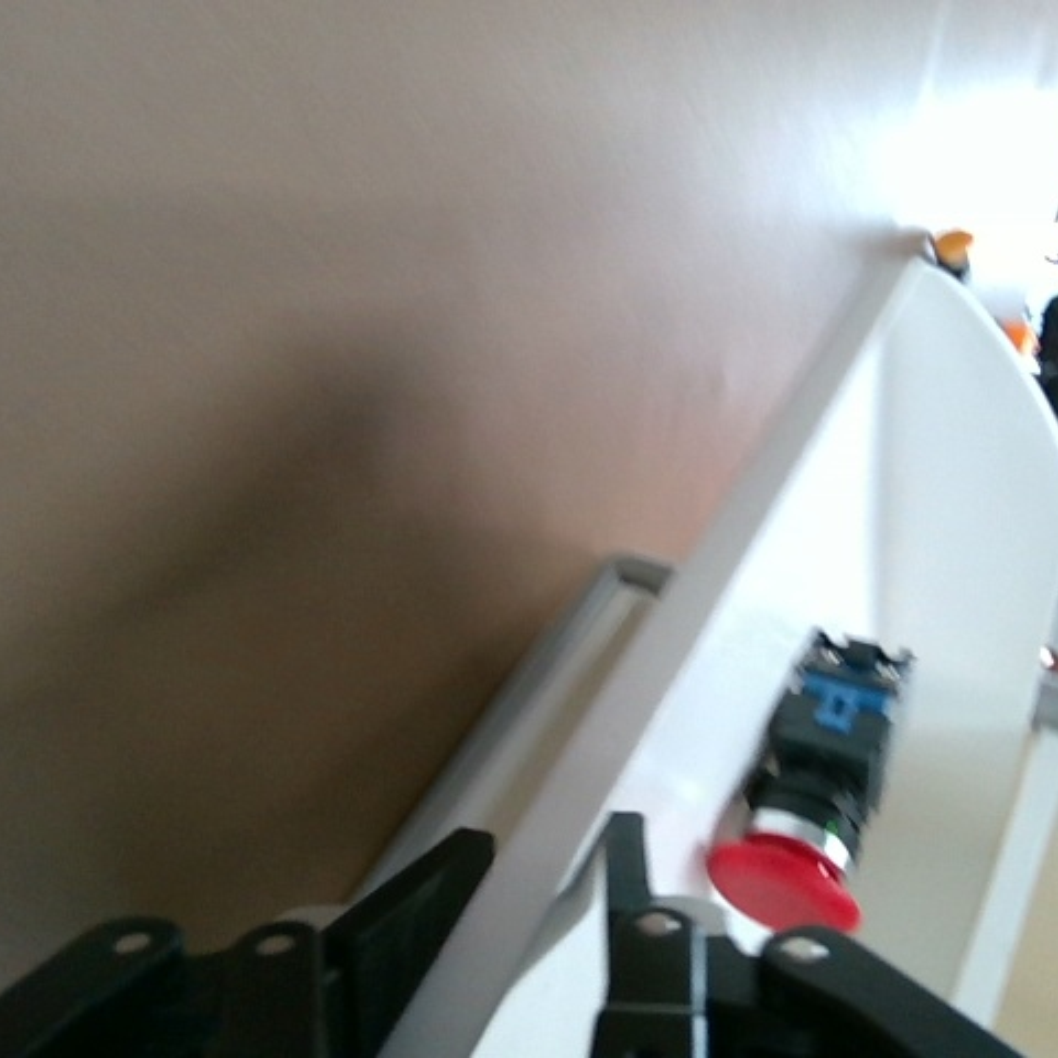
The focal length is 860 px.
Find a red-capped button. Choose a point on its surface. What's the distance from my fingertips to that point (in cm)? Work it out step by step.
Where the fingertips would meet: pixel (543, 861), depth ≈ 16.4 cm
Red-capped button: pixel (779, 880), depth ≈ 20.8 cm
Ahead = object depth - fingertip depth = 20.8 - 16.4 = 4.4 cm
Right of the fingertips ≈ 5.5 cm
Down from the fingertips ≈ 2.1 cm
Total distance = √(ahead² + right² + down²) = √(4.4² + 5.5² + 2.1²) = 7.3 cm
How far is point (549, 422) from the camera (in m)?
0.37
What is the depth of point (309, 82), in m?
0.23
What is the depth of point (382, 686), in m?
0.32
